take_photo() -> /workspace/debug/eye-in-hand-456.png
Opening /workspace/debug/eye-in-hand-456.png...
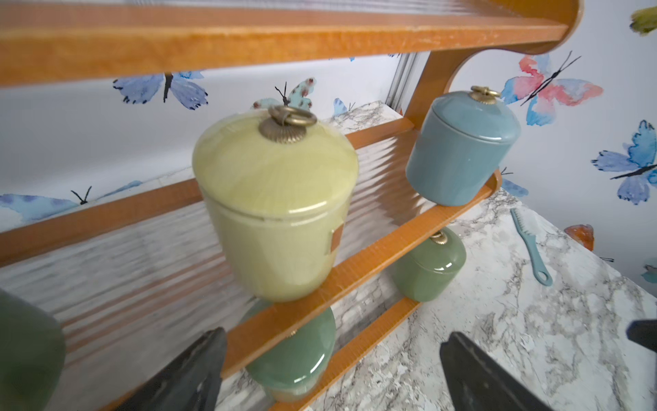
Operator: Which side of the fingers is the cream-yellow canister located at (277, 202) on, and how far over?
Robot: Left: 21 mm
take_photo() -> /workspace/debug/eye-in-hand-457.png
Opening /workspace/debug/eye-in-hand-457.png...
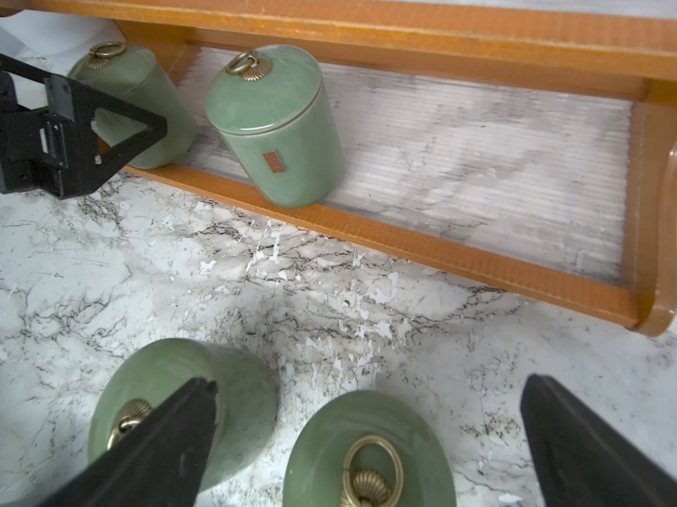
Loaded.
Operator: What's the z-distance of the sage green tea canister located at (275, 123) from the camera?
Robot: 196 mm
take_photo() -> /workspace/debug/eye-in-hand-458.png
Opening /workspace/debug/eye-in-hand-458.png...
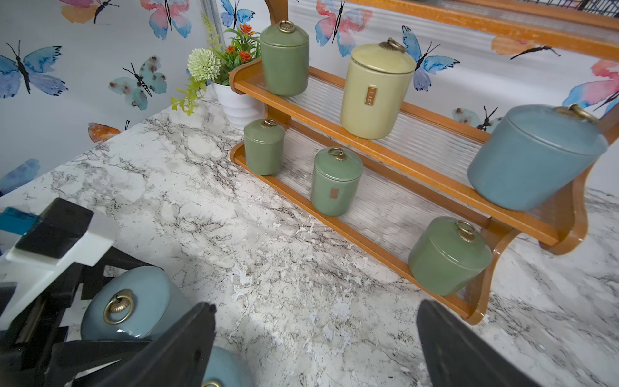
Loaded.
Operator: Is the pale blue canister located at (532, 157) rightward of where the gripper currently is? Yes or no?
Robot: Yes
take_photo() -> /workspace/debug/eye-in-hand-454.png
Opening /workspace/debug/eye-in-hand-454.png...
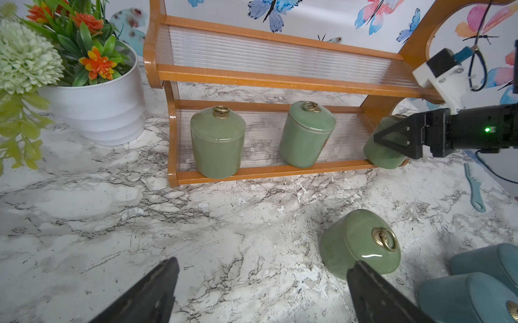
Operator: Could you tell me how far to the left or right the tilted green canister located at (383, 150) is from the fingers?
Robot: Right: 231 mm
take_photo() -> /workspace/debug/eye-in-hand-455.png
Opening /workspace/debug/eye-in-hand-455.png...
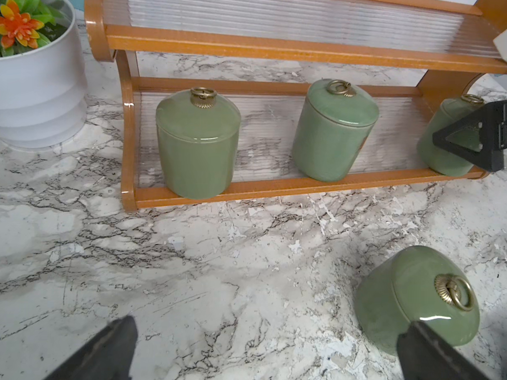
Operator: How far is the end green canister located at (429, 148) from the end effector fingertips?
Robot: 358 mm
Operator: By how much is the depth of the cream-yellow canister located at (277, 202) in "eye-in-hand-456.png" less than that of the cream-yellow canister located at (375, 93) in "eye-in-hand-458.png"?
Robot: 163 mm
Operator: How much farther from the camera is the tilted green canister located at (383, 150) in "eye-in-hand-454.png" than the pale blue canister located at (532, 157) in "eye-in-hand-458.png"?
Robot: 150 mm
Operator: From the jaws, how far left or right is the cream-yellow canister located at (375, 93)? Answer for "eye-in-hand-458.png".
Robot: Right: 69 mm
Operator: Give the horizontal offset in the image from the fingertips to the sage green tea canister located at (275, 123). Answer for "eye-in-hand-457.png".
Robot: Left: 57 mm
